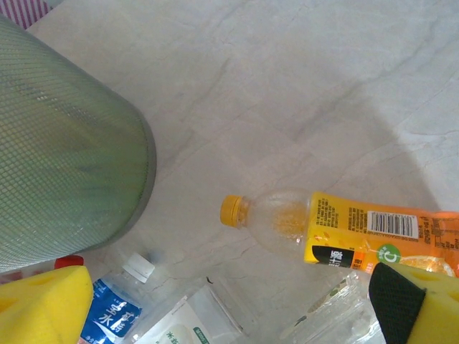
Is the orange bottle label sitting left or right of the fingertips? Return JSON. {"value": "right"}
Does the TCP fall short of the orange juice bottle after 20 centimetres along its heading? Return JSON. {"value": false}
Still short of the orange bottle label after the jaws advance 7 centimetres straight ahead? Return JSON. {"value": true}
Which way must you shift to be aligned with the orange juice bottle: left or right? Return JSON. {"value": "right"}
